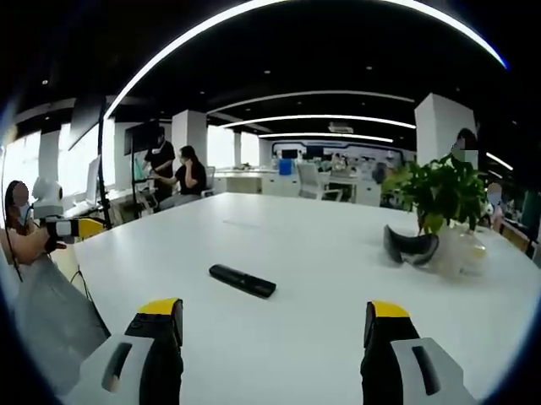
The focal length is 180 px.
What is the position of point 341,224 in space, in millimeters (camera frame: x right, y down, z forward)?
(288, 37, 688)

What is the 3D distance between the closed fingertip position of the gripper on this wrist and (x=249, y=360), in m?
0.154

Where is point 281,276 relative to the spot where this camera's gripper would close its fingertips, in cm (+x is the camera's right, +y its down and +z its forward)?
(1.2, 7.9, 24.6)

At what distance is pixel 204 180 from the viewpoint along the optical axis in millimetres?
2133

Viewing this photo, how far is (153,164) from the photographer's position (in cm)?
207.7

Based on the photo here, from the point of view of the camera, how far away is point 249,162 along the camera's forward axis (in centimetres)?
506.0

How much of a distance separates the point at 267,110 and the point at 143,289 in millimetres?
4812

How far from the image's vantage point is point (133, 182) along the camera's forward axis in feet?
4.877

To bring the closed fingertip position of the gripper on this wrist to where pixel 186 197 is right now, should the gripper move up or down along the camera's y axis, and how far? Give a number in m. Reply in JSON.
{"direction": "up", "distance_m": 0.266}

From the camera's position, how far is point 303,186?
239.4 centimetres

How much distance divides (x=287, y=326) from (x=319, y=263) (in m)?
0.210

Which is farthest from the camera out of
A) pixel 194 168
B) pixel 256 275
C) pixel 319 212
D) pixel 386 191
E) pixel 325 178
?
pixel 325 178

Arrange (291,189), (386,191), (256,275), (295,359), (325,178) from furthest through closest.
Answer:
(291,189) → (325,178) → (386,191) → (256,275) → (295,359)

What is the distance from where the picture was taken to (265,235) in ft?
1.918

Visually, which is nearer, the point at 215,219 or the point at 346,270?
the point at 346,270

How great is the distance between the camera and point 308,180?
224.7 centimetres

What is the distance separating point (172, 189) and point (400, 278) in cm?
267.2

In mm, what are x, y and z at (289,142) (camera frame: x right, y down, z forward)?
(543, -2188, 5002)

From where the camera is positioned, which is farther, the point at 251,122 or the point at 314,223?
the point at 251,122

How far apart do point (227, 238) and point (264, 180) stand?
8.393 ft

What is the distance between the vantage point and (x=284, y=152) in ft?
17.066

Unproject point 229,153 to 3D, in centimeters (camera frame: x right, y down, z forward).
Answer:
(-124.9, -183.0, 500.3)

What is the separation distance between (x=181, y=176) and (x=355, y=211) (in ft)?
6.654

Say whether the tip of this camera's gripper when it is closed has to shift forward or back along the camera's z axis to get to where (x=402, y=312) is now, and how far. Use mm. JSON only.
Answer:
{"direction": "back", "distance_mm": 55}

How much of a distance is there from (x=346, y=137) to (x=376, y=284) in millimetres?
5422

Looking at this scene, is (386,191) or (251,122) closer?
(386,191)

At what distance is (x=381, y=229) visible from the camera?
0.617 metres
